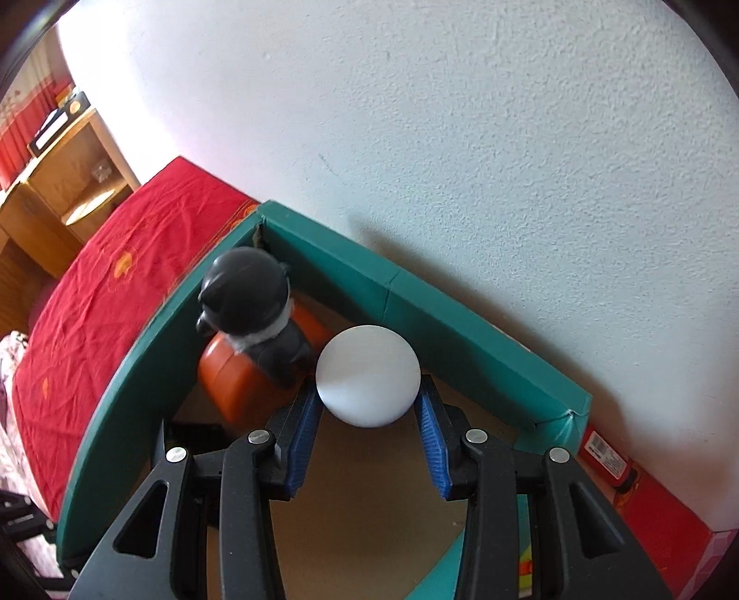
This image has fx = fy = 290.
> Less than 0.2 m from the camera: is that where the white ball at (368, 376) is?
yes
> Where along the depth axis is the spot at (343, 381), counting from the camera, in meters? Use a full sentence.
Seen from the camera, the spot at (343, 381) lies at a depth of 0.103 m.
> farther from camera: the spot at (157, 229) than the spot at (418, 294)?
yes
> does the spot at (593, 238) sit closer to the lens than the spot at (293, 333) does
yes
> please estimate depth for the spot at (137, 213)
Report lengths in meters. Use a full sentence.
The spot at (137, 213) is at a depth of 0.208 m.
